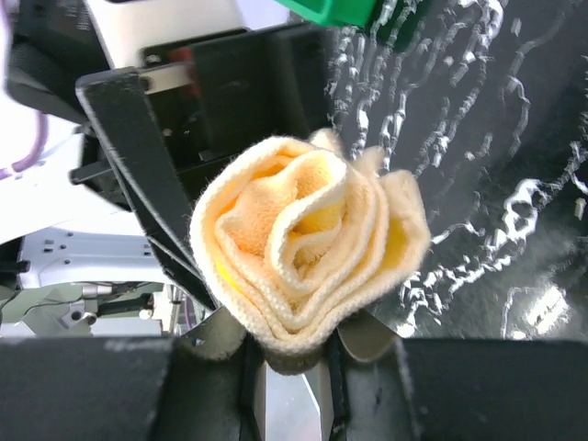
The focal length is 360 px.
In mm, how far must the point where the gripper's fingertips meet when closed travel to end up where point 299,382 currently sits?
422

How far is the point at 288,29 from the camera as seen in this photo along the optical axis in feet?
0.487

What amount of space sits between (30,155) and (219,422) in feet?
1.061

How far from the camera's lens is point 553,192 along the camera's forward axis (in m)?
0.232

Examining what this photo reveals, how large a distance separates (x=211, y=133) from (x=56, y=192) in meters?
0.193

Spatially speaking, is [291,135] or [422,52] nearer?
[291,135]

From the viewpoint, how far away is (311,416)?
0.482 metres

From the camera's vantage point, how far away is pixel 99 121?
0.421 ft

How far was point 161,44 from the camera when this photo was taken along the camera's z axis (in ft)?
0.490

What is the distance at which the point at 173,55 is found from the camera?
0.149 meters

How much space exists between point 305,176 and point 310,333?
43 mm

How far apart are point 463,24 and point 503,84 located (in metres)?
0.074

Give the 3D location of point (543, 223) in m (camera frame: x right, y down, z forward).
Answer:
(0.163, 0.000, 0.237)

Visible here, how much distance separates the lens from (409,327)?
1.113 feet

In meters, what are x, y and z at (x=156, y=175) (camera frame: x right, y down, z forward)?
(-0.055, -0.019, 0.139)

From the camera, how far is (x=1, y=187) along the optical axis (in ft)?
0.934

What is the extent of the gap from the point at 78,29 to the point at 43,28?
0.015 metres

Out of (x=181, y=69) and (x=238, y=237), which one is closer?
(x=238, y=237)

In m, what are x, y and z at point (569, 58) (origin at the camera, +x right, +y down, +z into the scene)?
(0.174, -0.106, 0.228)

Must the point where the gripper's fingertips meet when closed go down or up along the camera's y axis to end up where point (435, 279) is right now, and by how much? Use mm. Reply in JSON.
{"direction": "down", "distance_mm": 29}

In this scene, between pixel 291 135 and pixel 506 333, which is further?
pixel 506 333

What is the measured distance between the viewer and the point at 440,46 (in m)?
0.320

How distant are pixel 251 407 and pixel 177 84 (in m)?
0.136

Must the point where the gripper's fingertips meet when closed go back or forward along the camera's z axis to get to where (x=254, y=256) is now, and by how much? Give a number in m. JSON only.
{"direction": "back", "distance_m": 0.051}

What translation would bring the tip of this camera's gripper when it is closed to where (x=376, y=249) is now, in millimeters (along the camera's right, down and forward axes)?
(25, -12, -43)

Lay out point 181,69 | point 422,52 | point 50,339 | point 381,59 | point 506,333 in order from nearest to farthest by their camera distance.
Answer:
point 50,339
point 181,69
point 506,333
point 422,52
point 381,59

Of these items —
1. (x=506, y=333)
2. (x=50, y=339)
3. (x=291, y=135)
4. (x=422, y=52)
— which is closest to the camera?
(x=50, y=339)
